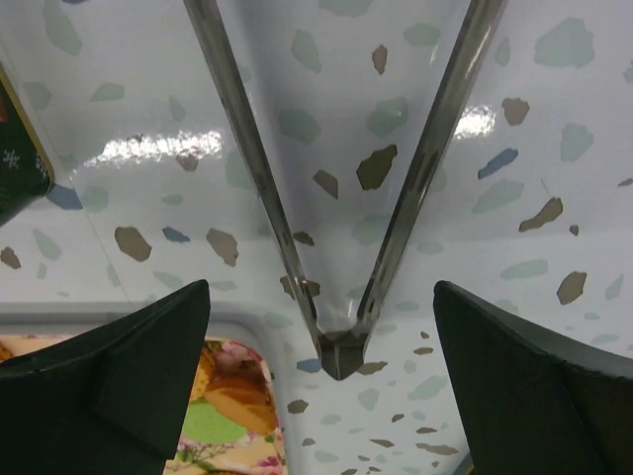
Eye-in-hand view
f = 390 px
Operator: Estimate depth: pixel (351, 278). In inches, please. Leave out the unit.
Robot: 7.1
Operator: Is pixel (109, 451) nearer the camera than pixel (184, 219) is?
Robot: Yes
Operator: Estimate the true distance between pixel (109, 451) and pixel (351, 278). In inches, please. Leave out the unit.
Robot: 4.7
Operator: Estimate how far from the lens pixel (476, 396) is. In inches, please. Leave out the unit.
Robot: 4.3
Operator: how far apart pixel (617, 59) and pixel (607, 86)
In inches, please. Leave out the unit.
Robot: 0.3
Operator: Where along the depth axis is pixel (607, 86), counting from the camera? In inches, please. Leave out the unit.
Robot: 5.2
